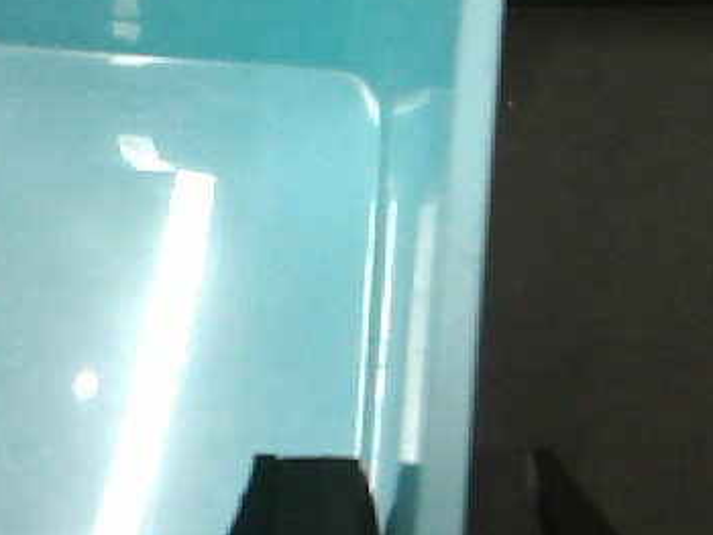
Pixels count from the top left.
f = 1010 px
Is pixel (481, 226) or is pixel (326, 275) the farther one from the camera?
Pixel (326, 275).
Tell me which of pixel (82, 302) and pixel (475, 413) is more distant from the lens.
Pixel (475, 413).
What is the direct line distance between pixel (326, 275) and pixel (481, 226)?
About 104 mm.
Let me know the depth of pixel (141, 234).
About 206 mm.
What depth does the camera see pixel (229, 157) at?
About 215 mm.
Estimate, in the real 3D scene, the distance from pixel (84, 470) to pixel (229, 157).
About 70 mm.
